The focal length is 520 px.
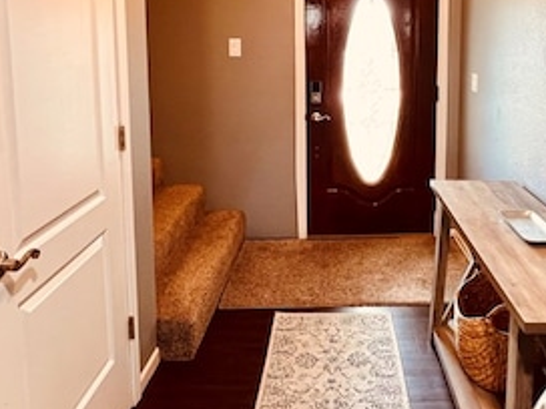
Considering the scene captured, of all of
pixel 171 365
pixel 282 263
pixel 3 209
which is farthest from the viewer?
pixel 282 263

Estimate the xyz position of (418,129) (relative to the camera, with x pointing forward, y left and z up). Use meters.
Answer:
(3.45, -1.01, 0.53)

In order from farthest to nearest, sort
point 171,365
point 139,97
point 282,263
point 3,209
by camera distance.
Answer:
point 282,263, point 171,365, point 139,97, point 3,209

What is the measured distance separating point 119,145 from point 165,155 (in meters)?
1.73

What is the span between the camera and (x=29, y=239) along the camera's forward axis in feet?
4.70

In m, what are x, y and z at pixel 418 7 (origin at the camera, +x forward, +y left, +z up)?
(3.17, -0.97, 1.31)

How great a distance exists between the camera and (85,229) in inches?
67.8

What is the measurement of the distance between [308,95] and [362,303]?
1380 mm

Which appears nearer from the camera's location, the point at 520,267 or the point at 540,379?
the point at 520,267

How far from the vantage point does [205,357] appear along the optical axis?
101 inches

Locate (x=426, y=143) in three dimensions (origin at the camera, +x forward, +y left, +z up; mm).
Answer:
(3481, -1072, 436)

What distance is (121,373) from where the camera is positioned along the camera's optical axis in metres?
2.14

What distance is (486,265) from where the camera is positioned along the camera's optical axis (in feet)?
5.09

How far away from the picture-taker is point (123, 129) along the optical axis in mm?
1948

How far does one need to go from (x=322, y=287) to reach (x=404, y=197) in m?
0.98

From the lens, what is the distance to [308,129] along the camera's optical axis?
350 cm

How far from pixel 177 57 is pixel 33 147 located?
218 cm

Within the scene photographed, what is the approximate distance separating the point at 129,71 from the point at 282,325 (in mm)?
1453

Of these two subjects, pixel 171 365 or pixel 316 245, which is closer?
pixel 171 365

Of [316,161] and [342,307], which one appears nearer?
[342,307]

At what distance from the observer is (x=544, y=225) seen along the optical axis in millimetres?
1773

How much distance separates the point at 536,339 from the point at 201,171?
2605mm

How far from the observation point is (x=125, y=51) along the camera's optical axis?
1913 mm
